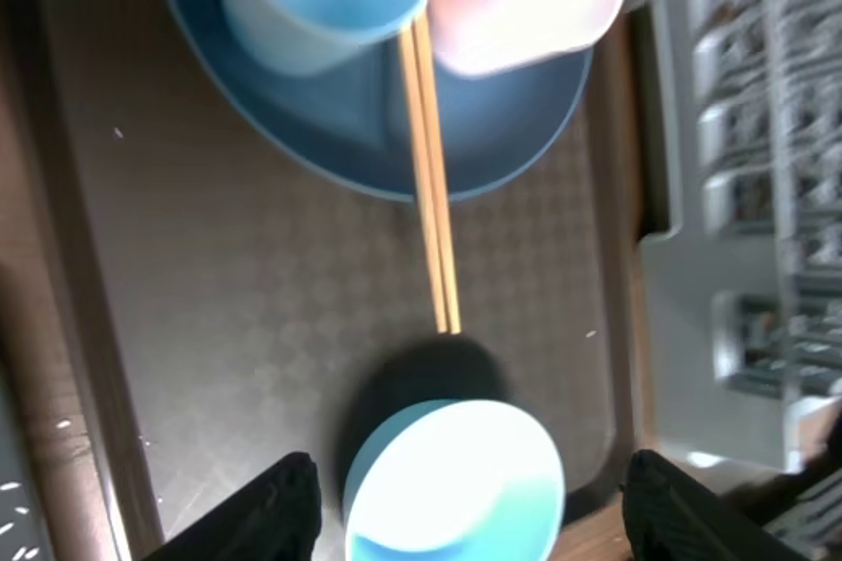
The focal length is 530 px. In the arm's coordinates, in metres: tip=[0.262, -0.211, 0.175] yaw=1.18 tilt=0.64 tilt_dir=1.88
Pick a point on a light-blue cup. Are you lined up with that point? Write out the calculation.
Light-blue cup: pixel (302, 34)
Where the gripper would land if lowered vertically: (278, 339)
Offset right in the picture ≈ -0.004 m
Offset up in the picture ≈ 0.117 m
Picture right, in the arm's axes = (cos(yaw), sin(yaw)) = (cos(1.18), sin(1.18)) = (0.381, 0.925)
Picture up, in the arm's axes = (-sin(yaw), cos(yaw)) = (-0.925, 0.381)
Move = offset right × picture right + offset up × picture up = -0.004 × (0.381, 0.925) + 0.117 × (-0.925, 0.381) = (-0.110, 0.041) m
Target = tip + move = (0.262, -0.211) + (-0.110, 0.041) = (0.152, -0.170) m
Distance to move = √((-0.110)² + 0.041²) = 0.117 m
Lined up (within 0.02 m)? 0.117 ≥ 0.02, so no
